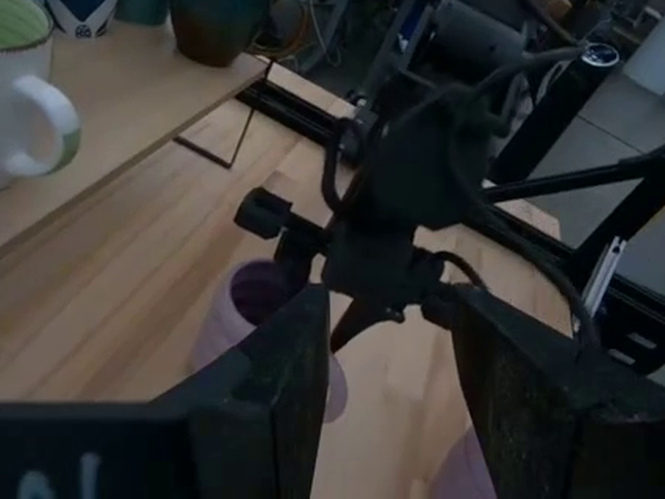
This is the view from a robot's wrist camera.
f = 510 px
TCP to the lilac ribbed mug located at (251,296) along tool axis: 0.276 meters
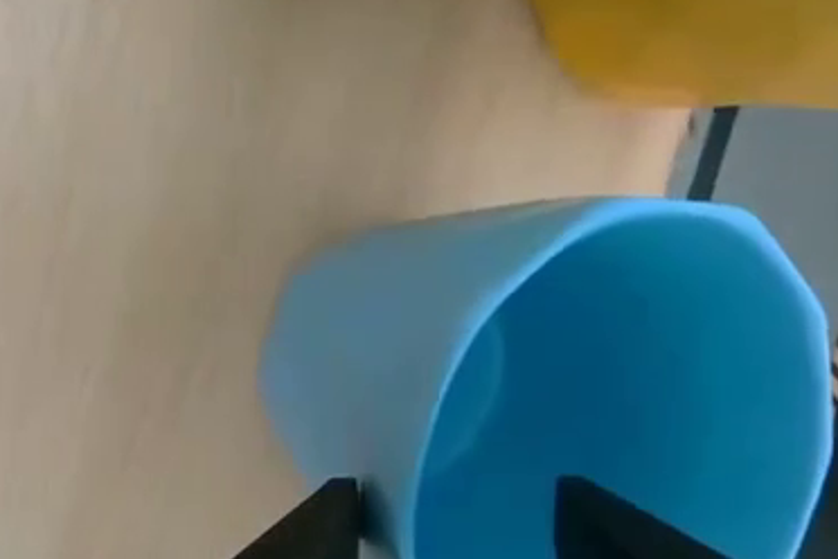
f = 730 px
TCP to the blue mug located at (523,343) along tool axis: 0.076 meters
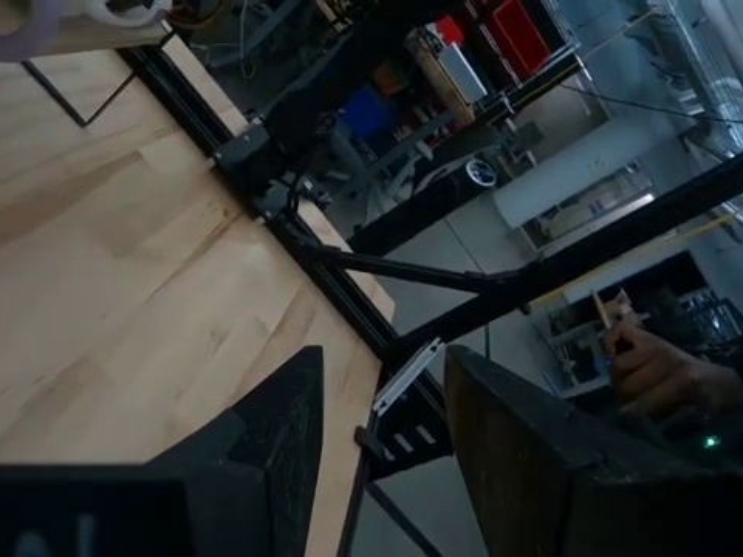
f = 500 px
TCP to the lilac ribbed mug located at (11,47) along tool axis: 0.208 meters
